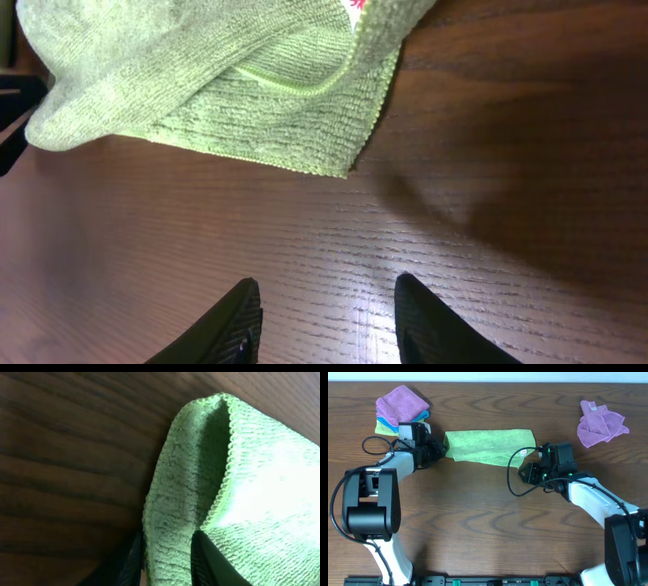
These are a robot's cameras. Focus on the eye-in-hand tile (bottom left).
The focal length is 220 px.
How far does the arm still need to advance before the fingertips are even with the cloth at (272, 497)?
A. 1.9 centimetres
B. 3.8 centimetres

B

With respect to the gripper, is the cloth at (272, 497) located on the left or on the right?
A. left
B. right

B

